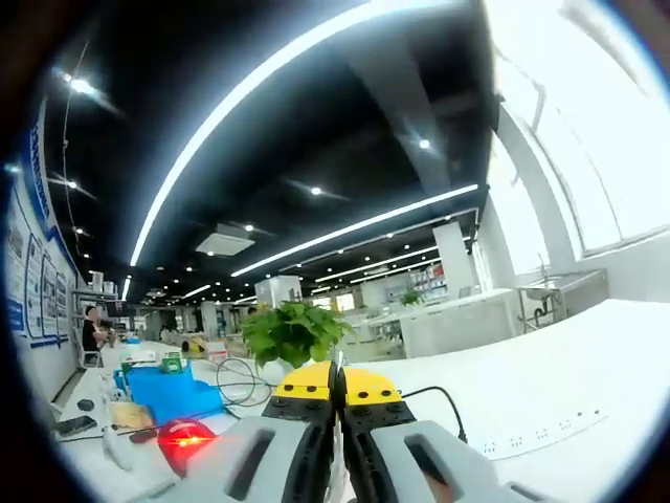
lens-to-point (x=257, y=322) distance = 0.6 m
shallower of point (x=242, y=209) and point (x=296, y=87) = Point (x=296, y=87)
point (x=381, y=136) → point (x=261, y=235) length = 2.8 m
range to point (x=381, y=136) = 2.4 m
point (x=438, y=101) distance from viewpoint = 1.9 m
